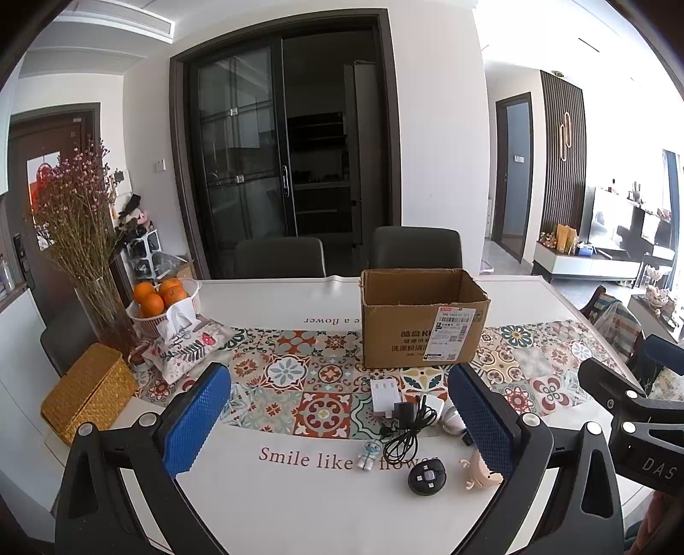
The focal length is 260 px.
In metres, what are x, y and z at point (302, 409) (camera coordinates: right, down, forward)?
(-0.066, 0.216, 0.441)

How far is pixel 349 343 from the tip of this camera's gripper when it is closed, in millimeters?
479

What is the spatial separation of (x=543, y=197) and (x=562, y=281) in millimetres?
973

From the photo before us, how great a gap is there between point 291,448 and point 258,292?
1.908ft

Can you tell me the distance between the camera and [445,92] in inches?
46.55

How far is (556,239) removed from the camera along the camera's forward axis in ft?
6.678

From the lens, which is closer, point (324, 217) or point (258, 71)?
point (258, 71)

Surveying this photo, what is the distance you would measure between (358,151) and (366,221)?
20.83 inches

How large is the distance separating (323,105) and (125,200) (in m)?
2.720

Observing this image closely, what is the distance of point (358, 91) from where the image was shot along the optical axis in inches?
56.24

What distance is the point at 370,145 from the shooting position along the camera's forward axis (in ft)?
5.276

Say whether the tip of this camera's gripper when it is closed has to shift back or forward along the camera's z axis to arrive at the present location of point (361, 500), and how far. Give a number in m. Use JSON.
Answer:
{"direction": "forward", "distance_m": 0.152}

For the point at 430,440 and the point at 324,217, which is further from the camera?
the point at 324,217

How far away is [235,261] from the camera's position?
101.7cm

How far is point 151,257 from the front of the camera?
173.2cm

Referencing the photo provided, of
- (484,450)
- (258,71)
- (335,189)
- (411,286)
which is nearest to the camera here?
(484,450)

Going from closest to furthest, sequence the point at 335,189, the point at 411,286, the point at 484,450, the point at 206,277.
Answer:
the point at 484,450
the point at 411,286
the point at 206,277
the point at 335,189

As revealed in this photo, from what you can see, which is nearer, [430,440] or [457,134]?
[430,440]

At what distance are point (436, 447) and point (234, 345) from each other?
50.7 centimetres

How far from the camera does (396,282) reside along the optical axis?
0.583 meters

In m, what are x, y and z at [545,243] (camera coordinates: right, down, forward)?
(2.194, -0.494, 2.128)

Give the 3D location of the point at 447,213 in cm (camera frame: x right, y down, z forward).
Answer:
(71.3, -50.4, 157.2)

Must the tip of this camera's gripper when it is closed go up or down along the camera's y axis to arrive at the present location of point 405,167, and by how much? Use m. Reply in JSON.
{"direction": "up", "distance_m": 0.789}

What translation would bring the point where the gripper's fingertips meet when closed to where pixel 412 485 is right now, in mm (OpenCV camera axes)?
(102, 235, 148)

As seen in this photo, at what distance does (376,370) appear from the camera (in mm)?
518

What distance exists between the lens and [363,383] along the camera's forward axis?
49.1 cm

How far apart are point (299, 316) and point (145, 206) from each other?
1970 millimetres
